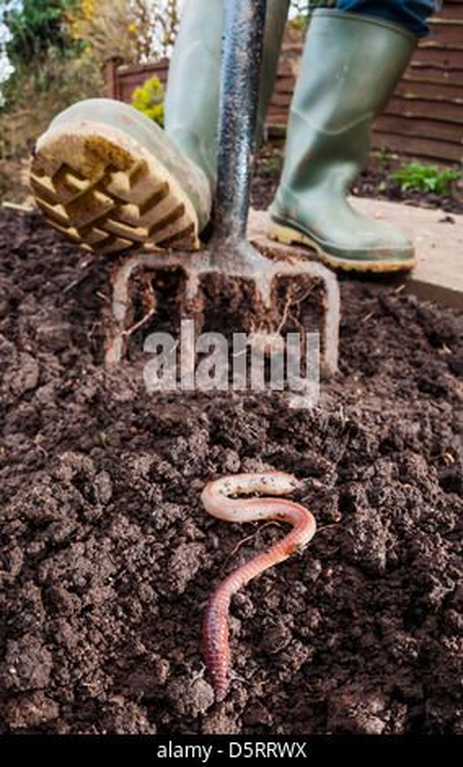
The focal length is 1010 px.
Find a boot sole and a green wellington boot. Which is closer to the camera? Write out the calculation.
Boot sole: at (110, 191), depth ≈ 87.0 cm
Green wellington boot: at (341, 141), depth ≈ 117.8 cm
Compare the depths: 87.0 < 117.8
Closer: boot sole
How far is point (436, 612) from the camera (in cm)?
77.0
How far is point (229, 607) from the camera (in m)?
0.770
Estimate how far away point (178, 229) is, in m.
0.924
